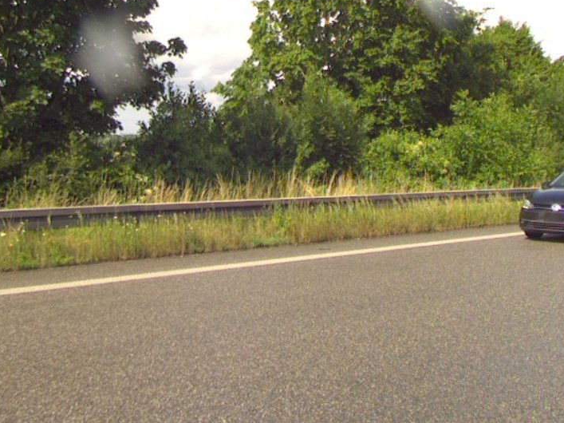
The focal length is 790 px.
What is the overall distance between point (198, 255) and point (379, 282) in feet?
10.8

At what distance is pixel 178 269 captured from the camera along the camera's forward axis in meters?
10.2

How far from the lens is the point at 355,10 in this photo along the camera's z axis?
2797cm

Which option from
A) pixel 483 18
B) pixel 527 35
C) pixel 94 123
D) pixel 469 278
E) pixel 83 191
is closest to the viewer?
pixel 469 278

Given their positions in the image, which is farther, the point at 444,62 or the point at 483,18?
the point at 483,18

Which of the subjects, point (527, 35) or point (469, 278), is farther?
point (527, 35)

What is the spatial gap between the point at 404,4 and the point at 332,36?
5035 millimetres

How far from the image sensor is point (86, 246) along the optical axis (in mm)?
11036

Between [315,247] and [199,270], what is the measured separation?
3355 millimetres

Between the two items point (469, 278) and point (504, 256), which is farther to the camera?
point (504, 256)

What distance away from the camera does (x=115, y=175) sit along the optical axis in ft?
48.2

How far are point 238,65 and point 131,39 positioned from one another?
15000 millimetres

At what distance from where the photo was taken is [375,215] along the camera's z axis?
1554 cm

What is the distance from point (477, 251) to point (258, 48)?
17994 mm

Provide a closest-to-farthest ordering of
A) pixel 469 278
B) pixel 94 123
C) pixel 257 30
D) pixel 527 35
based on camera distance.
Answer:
pixel 469 278 → pixel 94 123 → pixel 257 30 → pixel 527 35

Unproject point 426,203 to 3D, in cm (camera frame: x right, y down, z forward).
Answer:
(300, -17, 1709)

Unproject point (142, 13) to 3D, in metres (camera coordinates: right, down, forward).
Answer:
(-3.26, -4.45, 18.00)

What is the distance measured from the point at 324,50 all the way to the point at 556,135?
8820mm

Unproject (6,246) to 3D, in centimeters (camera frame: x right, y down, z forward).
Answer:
(-362, 45, 1015)

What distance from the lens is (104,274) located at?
9.76 m

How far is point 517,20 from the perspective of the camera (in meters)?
40.3

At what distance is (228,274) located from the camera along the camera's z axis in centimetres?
983

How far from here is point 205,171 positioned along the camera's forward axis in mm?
16663
